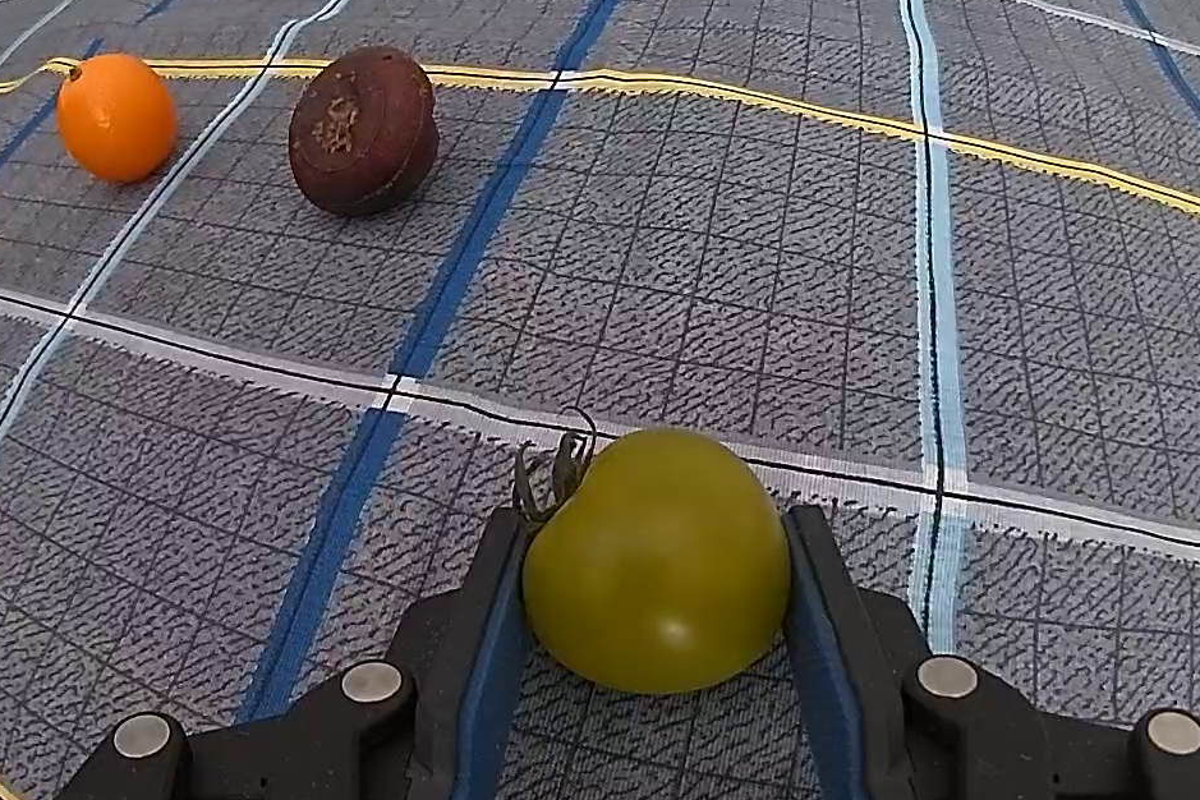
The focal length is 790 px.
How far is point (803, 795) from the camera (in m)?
0.10
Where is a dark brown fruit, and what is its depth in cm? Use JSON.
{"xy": [363, 134], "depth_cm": 16.7}
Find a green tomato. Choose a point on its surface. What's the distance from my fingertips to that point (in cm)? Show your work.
Where the fingertips would meet: pixel (659, 548), depth ~ 12.9 cm
Green tomato: pixel (654, 584), depth ~ 9.5 cm
Forward = object depth - fingertip depth = 9.5 - 12.9 = -3.4 cm
Right of the fingertips ~ -0.1 cm
Down from the fingertips ~ -0.5 cm
Straight-line distance = sqrt(forward**2 + right**2 + down**2) = sqrt((-3.4)**2 + (-0.1)**2 + (-0.5)**2) = 3.4 cm
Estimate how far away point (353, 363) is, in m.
0.15
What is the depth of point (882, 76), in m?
0.22
